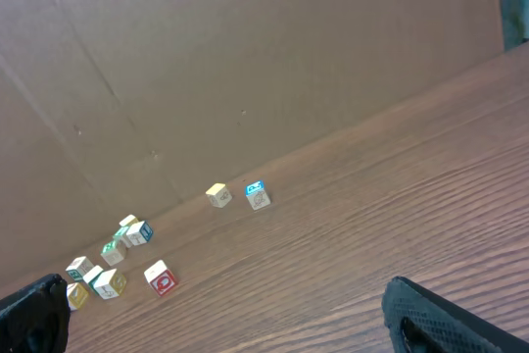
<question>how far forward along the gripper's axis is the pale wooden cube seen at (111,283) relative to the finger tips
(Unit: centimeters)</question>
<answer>28.5</answer>
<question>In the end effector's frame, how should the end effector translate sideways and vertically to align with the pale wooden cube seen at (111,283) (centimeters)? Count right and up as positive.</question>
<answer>-18.2, -26.9</answer>
